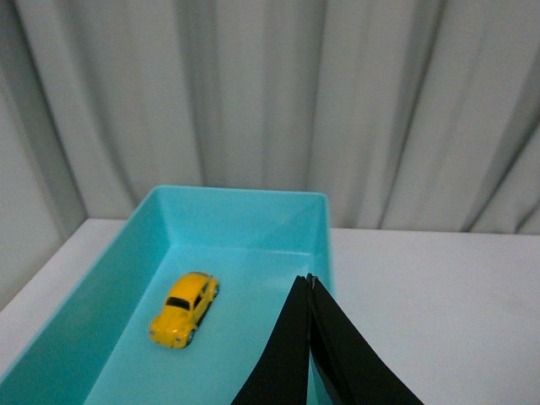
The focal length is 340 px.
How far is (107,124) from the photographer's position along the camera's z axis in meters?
0.469

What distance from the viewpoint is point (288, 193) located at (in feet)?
1.481

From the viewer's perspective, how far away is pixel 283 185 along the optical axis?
51.8 centimetres

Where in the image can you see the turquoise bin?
(245, 207)

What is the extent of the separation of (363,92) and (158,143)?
28.6 centimetres

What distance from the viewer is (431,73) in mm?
397

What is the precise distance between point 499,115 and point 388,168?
14.7cm

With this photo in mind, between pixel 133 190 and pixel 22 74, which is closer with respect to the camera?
pixel 22 74

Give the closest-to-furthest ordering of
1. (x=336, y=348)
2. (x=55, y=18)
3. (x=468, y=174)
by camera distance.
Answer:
(x=336, y=348)
(x=55, y=18)
(x=468, y=174)

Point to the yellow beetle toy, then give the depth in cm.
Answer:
(185, 309), 37.1 cm

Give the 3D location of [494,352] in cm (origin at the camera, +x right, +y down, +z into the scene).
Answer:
(25.4, 16.3, 37.6)

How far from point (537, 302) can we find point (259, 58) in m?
0.476

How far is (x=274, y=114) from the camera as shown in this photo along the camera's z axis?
1.484 ft

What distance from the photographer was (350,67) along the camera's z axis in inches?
15.90

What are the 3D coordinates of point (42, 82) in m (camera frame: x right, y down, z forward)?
(-0.299, -0.165, 0.439)

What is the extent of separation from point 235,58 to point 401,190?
0.982ft

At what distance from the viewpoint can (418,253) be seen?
51.4cm

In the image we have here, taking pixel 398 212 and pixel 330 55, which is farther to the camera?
pixel 398 212

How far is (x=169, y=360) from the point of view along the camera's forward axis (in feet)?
1.159
